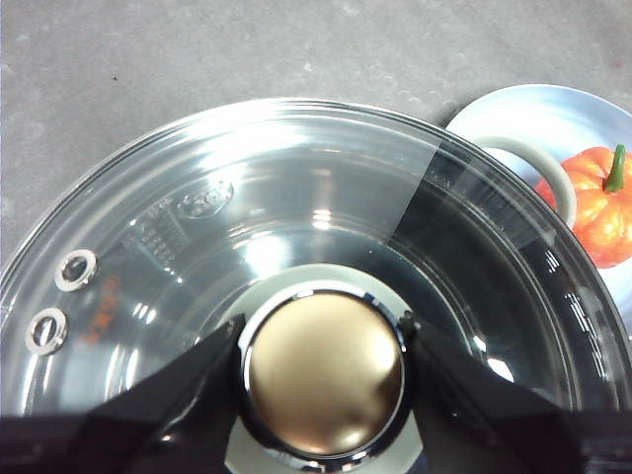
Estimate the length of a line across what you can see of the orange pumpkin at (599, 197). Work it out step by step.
Real size: about 8.1 cm
Endpoints: (595, 147), (606, 267)
Size in pixels = sqrt((606 - 595)^2 + (267 - 147)^2) = 121 px
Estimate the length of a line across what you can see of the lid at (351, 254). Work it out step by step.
Real size: about 22.2 cm
Endpoints: (14, 259), (583, 252)
Size in pixels = sqrt((583 - 14)^2 + (259 - 252)^2) = 569 px
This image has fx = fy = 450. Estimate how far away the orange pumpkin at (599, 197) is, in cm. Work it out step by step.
Depth = focal length * real size / size in pixels = 450 * 8.1 / 121 = 30.1 cm
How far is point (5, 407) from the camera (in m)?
0.165
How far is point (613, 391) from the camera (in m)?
0.163
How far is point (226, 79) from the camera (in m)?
0.373
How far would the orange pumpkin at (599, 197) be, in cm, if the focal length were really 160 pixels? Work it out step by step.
Depth = focal length * real size / size in pixels = 160 * 8.1 / 121 = 10.7 cm
